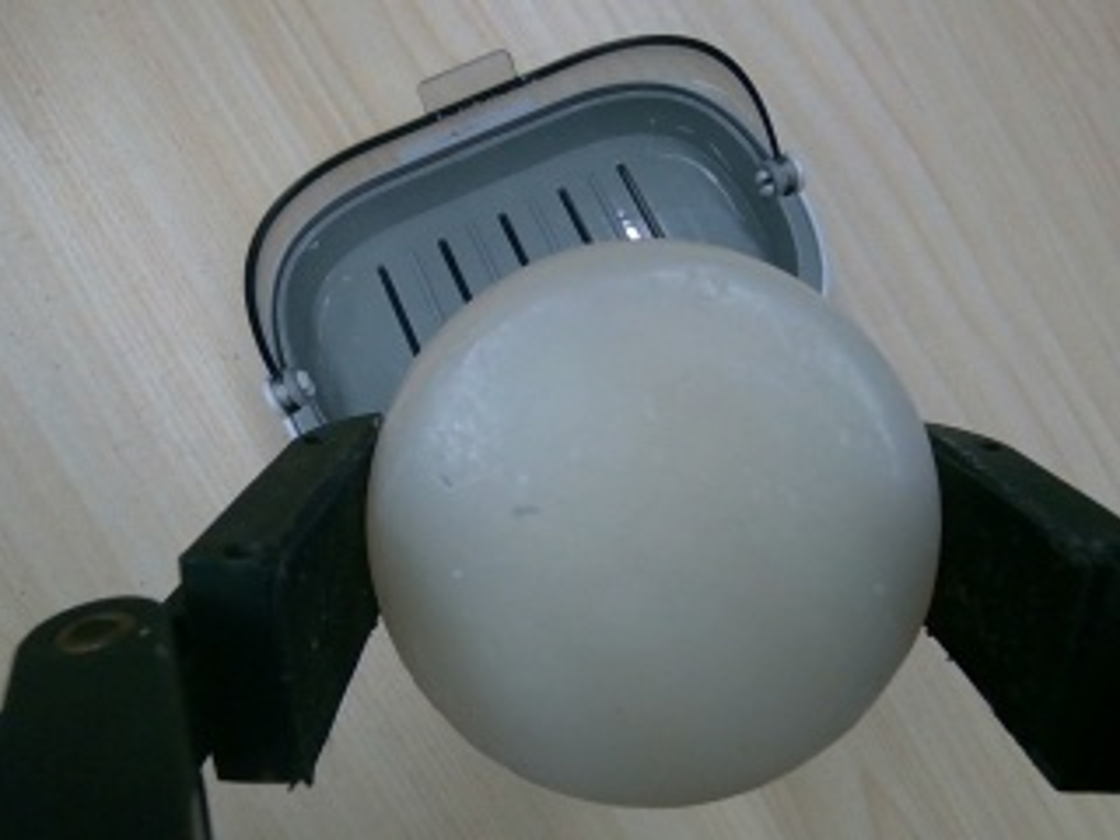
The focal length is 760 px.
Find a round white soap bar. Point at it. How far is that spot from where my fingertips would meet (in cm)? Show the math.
Where the fingertips would meet: pixel (632, 478), depth ≈ 11.2 cm
Round white soap bar: pixel (652, 498), depth ≈ 7.7 cm
Ahead = object depth - fingertip depth = 7.7 - 11.2 = -3.5 cm
Right of the fingertips ≈ -0.1 cm
Down from the fingertips ≈ 0.0 cm
Straight-line distance = √(ahead² + right² + down²) = √((-3.5)² + (-0.1)² + 0.0²) = 3.5 cm
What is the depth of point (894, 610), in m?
0.082
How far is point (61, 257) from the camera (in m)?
0.208
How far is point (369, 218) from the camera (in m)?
0.182
